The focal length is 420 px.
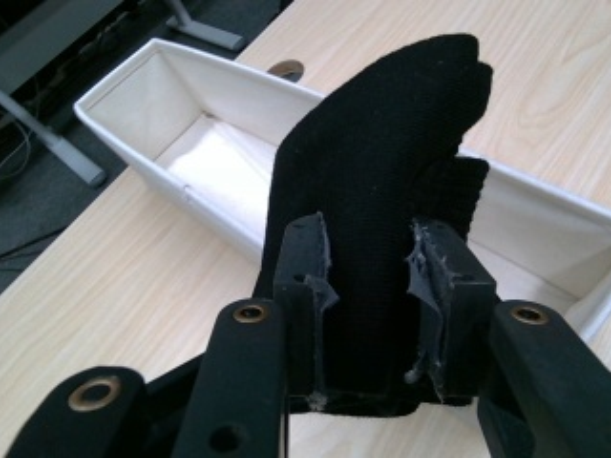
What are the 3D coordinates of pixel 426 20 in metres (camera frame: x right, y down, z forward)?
(0.130, -0.225, 0.436)

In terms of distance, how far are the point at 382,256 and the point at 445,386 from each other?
0.101 ft

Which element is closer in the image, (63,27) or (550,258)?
(550,258)

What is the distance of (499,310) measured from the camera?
7.0cm

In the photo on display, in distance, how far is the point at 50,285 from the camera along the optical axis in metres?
0.42

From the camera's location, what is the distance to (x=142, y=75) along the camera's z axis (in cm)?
39.8

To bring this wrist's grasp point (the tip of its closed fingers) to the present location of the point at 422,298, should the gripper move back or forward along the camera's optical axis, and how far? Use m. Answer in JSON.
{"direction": "back", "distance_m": 0.028}

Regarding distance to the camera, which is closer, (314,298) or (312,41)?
(314,298)

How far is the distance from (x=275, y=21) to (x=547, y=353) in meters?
0.55

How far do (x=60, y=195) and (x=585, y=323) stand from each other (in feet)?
5.96

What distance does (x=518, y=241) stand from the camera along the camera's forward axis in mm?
244

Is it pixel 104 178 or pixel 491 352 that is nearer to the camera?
pixel 491 352

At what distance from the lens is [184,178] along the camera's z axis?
0.42 metres

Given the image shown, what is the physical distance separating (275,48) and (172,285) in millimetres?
306

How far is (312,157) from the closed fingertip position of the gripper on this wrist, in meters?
0.03

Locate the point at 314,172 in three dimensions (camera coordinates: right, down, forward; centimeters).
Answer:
(0.3, -1.6, 12.1)

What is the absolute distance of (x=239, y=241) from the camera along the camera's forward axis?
283mm

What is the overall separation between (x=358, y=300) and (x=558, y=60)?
0.37m

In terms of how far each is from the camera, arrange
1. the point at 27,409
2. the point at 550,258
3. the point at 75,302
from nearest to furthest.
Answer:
the point at 550,258, the point at 27,409, the point at 75,302

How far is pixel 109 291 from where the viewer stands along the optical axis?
38.8 centimetres

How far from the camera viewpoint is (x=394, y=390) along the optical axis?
0.307ft

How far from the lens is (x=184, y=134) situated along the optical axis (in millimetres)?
452

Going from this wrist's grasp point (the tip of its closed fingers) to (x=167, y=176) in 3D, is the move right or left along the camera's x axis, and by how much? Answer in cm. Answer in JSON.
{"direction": "left", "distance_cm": 10.8}

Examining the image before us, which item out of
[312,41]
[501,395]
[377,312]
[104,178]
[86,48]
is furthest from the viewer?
[86,48]

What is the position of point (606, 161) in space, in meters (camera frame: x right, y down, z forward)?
(0.222, -0.050, 0.291)

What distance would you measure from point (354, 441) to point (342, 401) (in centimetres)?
18.8

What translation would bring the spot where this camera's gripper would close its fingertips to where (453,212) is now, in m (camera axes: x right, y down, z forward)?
(0.028, -0.012, 0.009)
